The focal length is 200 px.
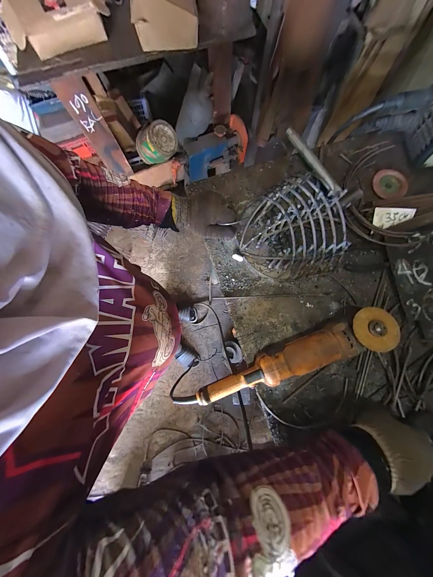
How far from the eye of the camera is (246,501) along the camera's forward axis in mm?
209

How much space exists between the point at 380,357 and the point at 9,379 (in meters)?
0.581

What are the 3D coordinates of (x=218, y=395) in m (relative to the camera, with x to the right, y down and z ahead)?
(0.004, 0.197, 0.360)

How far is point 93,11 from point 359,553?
1.532m

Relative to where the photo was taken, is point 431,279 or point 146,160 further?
point 146,160

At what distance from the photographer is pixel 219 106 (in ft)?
3.490

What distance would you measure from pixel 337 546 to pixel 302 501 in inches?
7.12

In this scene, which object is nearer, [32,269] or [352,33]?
[32,269]

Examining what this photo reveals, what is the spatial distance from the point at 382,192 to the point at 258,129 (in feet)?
2.474

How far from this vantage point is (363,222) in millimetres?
473

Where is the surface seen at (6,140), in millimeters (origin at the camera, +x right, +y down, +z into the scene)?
(-184, -130, 171)

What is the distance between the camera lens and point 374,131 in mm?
516

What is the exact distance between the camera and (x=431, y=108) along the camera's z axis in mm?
446

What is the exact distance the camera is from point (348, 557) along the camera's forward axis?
0.901 feet

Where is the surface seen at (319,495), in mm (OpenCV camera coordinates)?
(117, 235, 222)

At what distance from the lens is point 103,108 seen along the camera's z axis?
116.1 cm

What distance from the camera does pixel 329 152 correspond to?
1.733 ft

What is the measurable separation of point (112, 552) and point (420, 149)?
0.844 m

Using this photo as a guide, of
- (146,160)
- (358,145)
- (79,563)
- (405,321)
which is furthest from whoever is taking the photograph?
(146,160)

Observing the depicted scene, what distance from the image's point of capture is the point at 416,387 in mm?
413

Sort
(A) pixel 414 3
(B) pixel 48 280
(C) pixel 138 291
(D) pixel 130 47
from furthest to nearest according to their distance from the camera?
(D) pixel 130 47
(A) pixel 414 3
(C) pixel 138 291
(B) pixel 48 280

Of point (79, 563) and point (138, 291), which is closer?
point (79, 563)

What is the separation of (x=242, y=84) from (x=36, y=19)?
102.6cm
